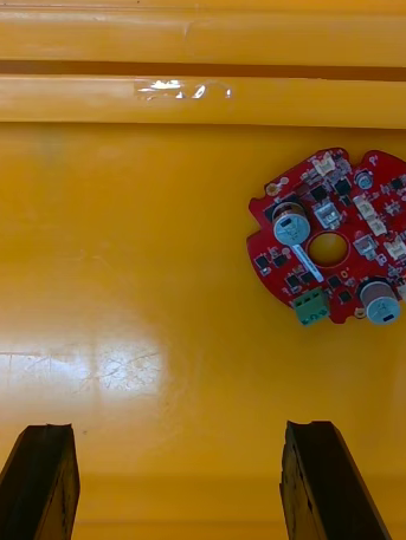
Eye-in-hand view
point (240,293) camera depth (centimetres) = 24.9
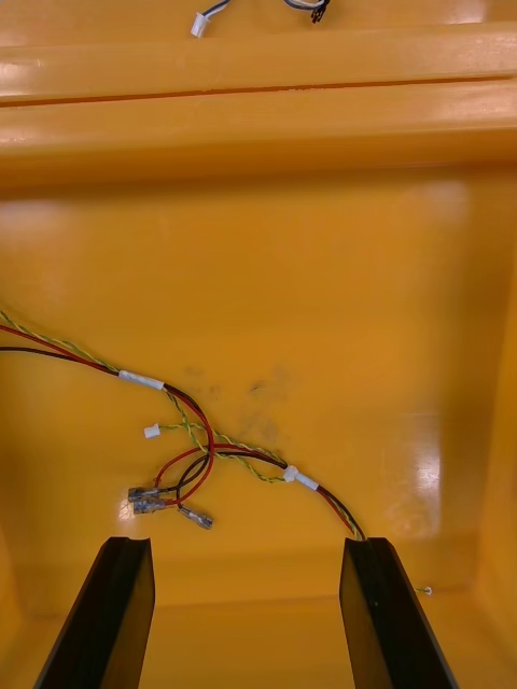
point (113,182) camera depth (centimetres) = 20.1
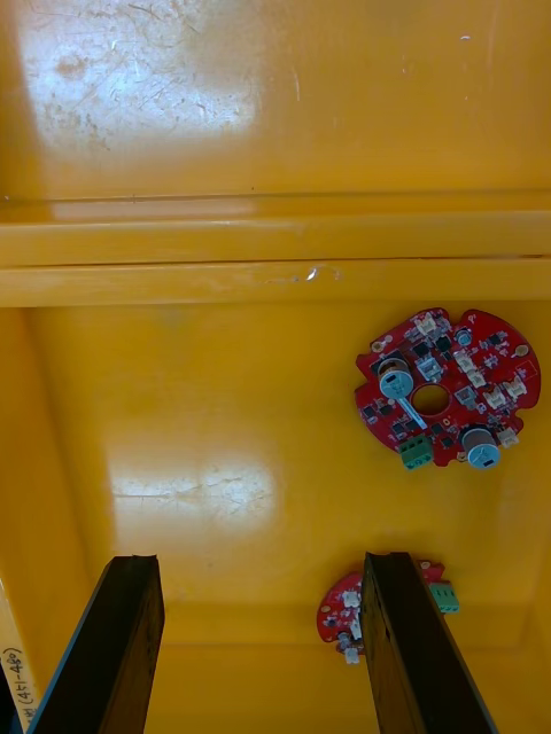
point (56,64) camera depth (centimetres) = 19.6
